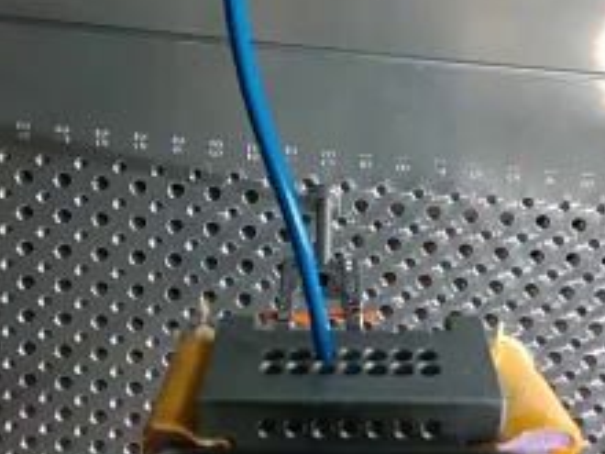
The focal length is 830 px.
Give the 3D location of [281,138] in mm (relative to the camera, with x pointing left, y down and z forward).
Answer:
(11, -46, 438)

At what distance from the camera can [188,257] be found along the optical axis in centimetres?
45.8

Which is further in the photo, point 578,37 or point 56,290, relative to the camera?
point 56,290

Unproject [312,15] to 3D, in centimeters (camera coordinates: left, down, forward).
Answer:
(-0.5, -10.7, 42.0)

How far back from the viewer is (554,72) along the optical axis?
0.42m

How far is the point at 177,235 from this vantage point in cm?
45.5

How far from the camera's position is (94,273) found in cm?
46.3

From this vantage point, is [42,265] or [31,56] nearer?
[31,56]

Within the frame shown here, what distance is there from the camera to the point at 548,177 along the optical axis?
0.44 m

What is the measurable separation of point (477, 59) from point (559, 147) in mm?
65

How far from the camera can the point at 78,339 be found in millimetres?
475

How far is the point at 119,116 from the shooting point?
1.436 feet

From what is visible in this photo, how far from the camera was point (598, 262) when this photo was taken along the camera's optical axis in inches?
17.83

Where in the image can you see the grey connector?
(353, 375)

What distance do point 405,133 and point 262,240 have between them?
0.318 feet

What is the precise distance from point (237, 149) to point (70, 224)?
0.330 ft

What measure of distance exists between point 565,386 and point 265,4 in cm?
27.2

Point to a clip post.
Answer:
(320,251)
